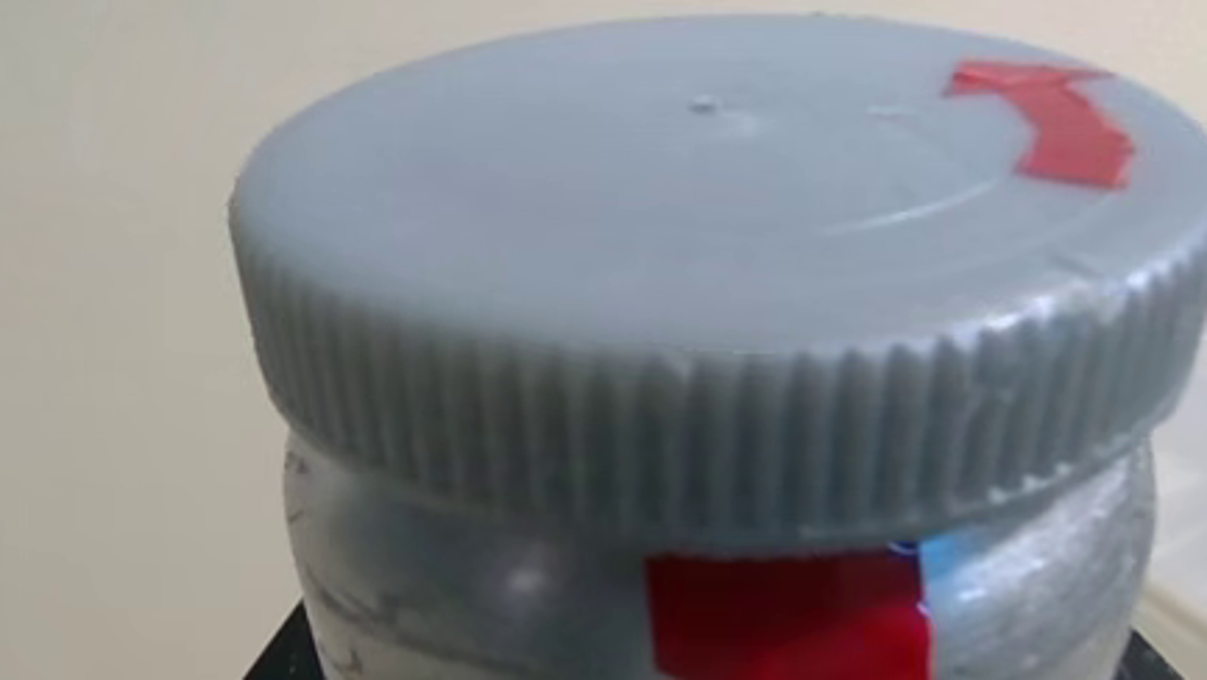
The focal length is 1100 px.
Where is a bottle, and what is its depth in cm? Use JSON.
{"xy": [723, 363], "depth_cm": 5.1}
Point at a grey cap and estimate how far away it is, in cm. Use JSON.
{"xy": [723, 285], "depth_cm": 5.5}
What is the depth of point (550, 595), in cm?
6.0
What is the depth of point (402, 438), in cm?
5.8
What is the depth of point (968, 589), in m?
0.061
